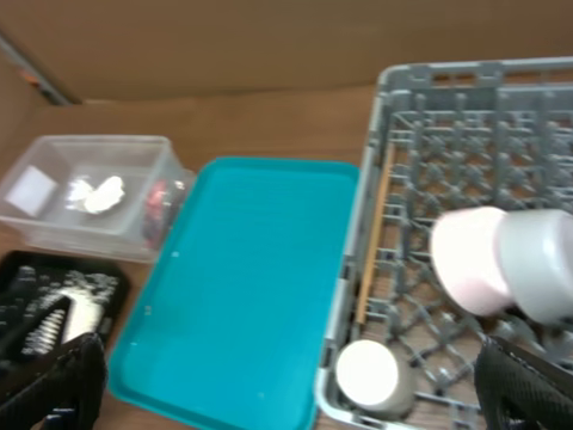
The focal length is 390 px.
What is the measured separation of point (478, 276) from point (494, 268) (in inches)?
0.69

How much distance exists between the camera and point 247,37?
69.6 centimetres

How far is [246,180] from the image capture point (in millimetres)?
672

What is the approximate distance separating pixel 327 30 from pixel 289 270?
405 mm

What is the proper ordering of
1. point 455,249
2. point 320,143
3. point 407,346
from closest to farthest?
1. point 455,249
2. point 407,346
3. point 320,143

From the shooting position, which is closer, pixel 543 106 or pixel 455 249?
pixel 455 249

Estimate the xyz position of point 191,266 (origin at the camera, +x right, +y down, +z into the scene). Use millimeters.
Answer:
(-148, 81, 606)

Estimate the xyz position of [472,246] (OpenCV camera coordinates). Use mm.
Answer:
(186, 32, 386)

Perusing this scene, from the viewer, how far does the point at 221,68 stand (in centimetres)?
77.6

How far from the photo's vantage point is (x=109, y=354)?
56.2 cm

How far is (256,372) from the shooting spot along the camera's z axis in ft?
1.605

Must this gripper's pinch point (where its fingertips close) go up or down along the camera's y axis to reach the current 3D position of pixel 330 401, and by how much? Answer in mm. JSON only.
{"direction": "down", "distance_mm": 139}

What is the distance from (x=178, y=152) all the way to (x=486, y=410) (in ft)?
2.449

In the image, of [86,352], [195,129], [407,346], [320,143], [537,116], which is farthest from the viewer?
[195,129]

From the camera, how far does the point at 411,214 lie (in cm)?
53.3

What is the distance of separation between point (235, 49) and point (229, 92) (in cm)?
11.4

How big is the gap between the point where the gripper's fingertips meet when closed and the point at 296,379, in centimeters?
41.0

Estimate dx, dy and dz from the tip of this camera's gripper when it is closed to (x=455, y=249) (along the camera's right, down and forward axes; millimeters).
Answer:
(171, 0, 297)

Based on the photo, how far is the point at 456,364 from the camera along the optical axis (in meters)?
0.427

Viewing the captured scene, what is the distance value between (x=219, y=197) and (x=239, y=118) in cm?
19.3

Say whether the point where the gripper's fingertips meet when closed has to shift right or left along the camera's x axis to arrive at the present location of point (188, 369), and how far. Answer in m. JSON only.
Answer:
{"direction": "left", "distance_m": 0.132}

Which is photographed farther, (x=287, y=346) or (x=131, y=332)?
(x=131, y=332)

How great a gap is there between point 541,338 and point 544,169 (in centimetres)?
22.7

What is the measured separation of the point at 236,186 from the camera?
670 millimetres

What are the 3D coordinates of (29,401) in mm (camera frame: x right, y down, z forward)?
(-46, 33, 69)

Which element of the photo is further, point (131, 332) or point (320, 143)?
point (320, 143)

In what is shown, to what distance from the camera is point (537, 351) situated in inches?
15.78
